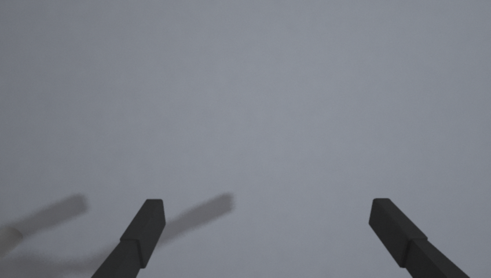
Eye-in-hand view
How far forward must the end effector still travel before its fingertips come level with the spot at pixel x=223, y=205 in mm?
70 mm.
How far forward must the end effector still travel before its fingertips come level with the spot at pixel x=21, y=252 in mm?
71 mm.
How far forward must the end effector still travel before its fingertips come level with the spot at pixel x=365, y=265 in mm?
68 mm.
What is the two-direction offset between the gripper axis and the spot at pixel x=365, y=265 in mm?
Right by 93 mm / down by 103 mm.
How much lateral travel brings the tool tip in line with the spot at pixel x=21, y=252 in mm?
Left by 203 mm.
